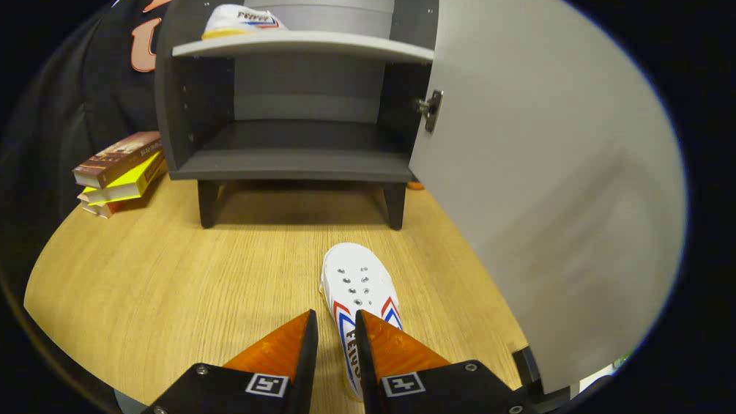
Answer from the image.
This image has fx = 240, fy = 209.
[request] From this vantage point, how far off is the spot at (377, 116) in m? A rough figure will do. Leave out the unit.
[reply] 0.51
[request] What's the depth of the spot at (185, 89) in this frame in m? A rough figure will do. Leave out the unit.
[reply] 0.21
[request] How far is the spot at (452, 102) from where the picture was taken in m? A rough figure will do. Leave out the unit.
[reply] 0.22
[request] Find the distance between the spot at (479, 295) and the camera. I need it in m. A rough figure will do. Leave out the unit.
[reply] 0.27
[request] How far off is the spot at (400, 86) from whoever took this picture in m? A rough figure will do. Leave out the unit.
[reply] 0.37
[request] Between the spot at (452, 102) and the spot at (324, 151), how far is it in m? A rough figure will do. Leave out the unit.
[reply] 0.20
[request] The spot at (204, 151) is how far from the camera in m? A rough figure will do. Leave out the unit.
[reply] 0.29
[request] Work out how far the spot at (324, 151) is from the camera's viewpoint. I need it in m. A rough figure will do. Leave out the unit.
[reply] 0.34
